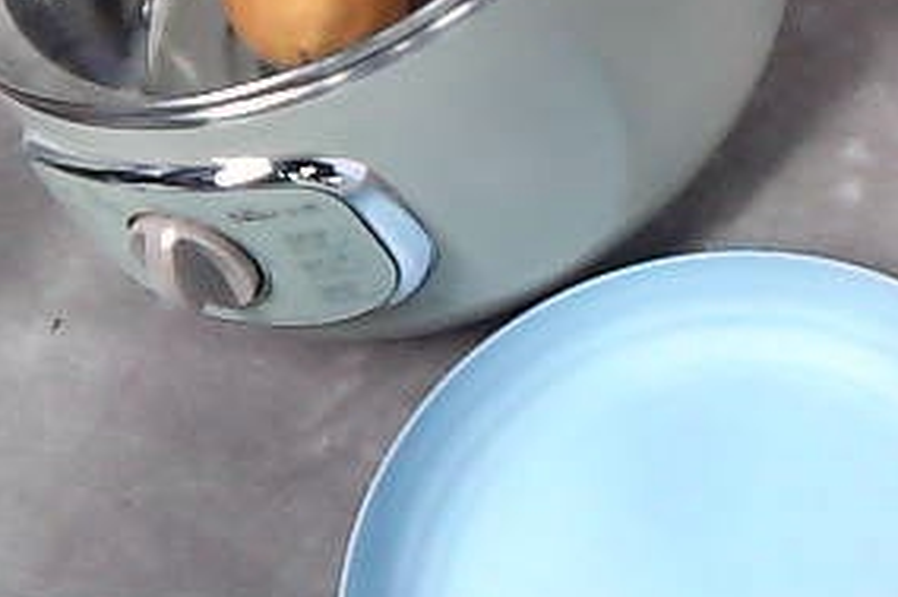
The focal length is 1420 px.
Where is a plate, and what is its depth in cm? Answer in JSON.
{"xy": [662, 525], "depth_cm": 39.5}
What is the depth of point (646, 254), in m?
0.442
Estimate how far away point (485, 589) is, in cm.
40.6
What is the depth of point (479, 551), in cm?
41.1
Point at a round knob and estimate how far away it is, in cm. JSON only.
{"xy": [197, 266], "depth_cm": 39.1}
